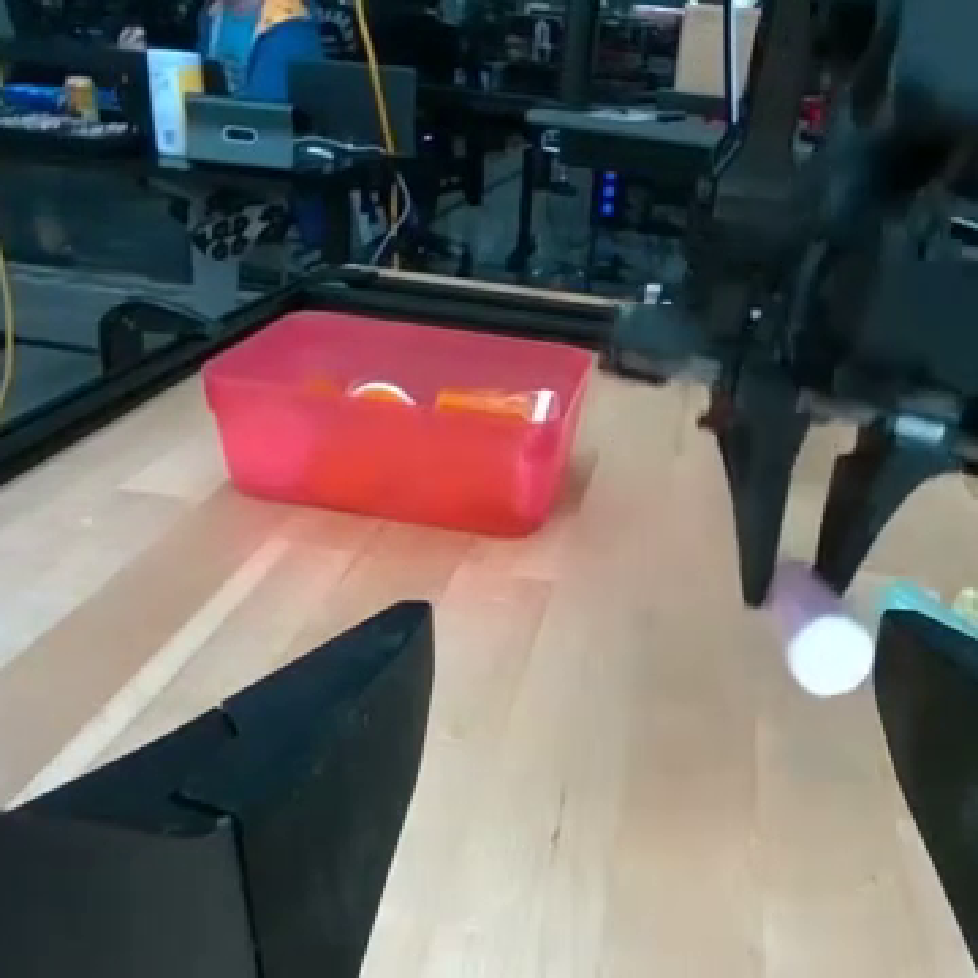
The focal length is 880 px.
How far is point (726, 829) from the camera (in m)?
0.29
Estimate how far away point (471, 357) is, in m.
0.53
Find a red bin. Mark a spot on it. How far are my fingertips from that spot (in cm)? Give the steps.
Where the fingertips would meet: pixel (659, 651), depth: about 11.0 cm
Red bin: pixel (392, 419), depth: about 41.5 cm
Forward = object depth - fingertip depth = 41.5 - 11.0 = 30.5 cm
Right of the fingertips: about -9.8 cm
Down from the fingertips: about -5.6 cm
Straight-line distance = sqrt(forward^2 + right^2 + down^2) = sqrt(30.5^2 + (-9.8)^2 + (-5.6)^2) = 32.5 cm
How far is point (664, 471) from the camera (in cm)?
53.4
